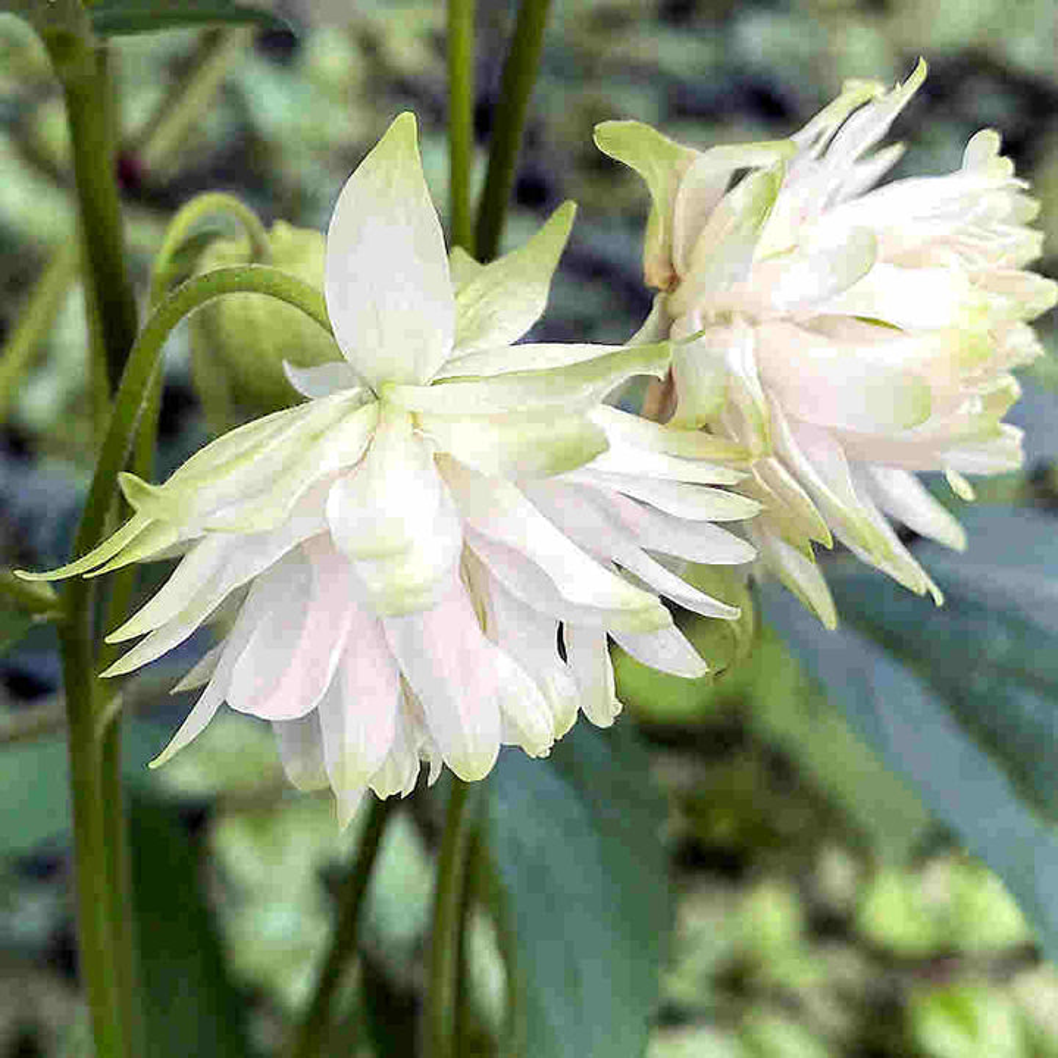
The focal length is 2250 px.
The span of the pale pink flower located at (426, 520) from edge to edge is 1.8 inches.
The span of the white flower cluster on right located at (842, 322) from edge to edge is 1.4 inches.
A straight line from the curved stem located at (150, 365) to the green leaf located at (581, 895) would be 3.2 inches long.
